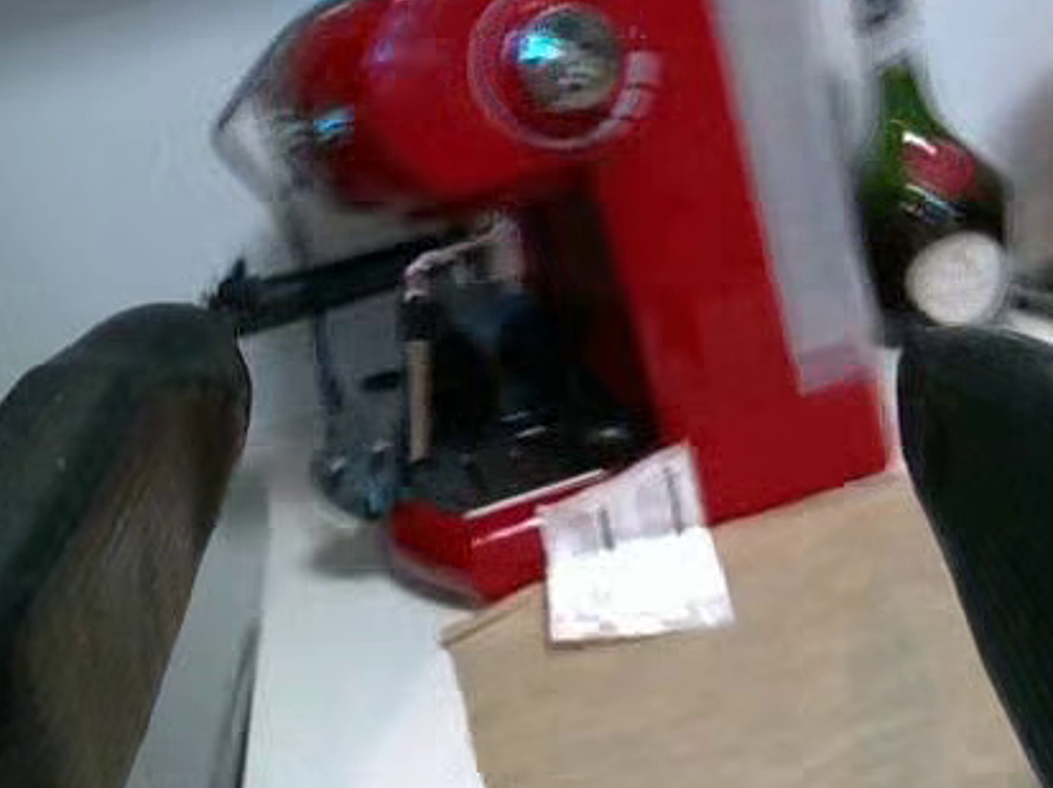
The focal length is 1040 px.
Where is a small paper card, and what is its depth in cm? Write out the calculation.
Location: (625, 562)
Endpoints: (548, 559), (712, 535)
Span in pixels = sqrt((712 - 548)**2 + (559 - 535)**2) = 166 px
True span ~ 7.0 cm
Depth = focal length * true span / span in pixels = 1040 * 7.0 / 166 = 43.9 cm
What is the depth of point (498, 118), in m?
0.42
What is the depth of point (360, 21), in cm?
42.4
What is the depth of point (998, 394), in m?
0.08
